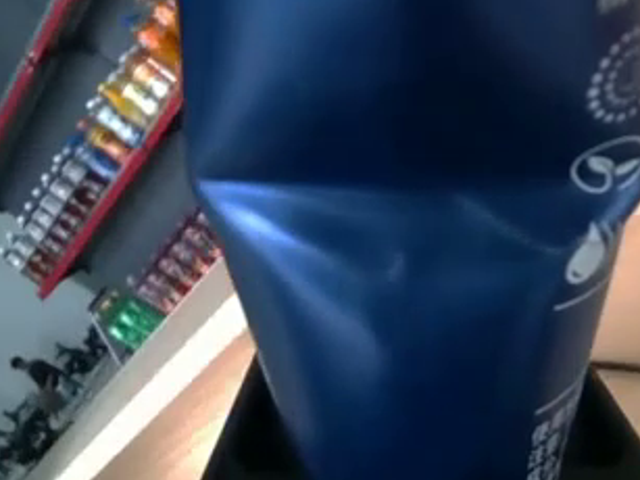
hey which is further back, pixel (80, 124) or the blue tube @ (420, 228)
Pixel (80, 124) lies farther out.
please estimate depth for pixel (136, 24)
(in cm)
188.2 cm from the camera.
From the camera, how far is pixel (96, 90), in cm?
About 197.7 cm from the camera.
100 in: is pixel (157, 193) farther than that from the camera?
no
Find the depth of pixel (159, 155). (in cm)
Approximately 196.7 cm.
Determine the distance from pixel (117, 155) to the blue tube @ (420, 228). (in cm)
I'd say 204.8 cm.
